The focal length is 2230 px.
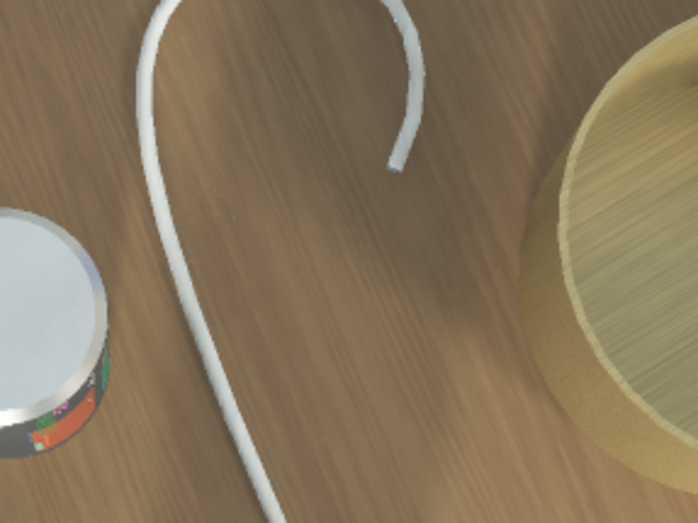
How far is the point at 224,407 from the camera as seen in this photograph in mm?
842

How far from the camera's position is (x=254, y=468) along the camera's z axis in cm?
83.8

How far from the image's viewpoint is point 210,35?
0.88 meters

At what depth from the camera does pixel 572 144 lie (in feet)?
2.57

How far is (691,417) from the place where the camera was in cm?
86.1

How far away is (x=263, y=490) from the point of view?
83.7cm
